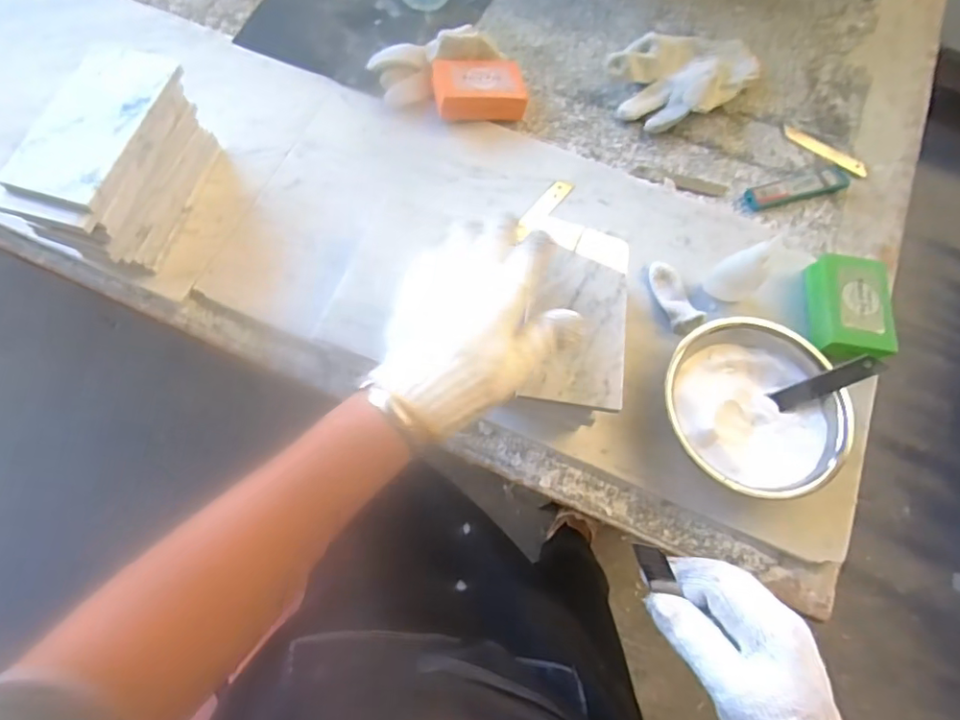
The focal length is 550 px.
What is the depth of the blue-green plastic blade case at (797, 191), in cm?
56.9
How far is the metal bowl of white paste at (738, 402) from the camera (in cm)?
46.4
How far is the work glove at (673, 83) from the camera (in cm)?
60.3
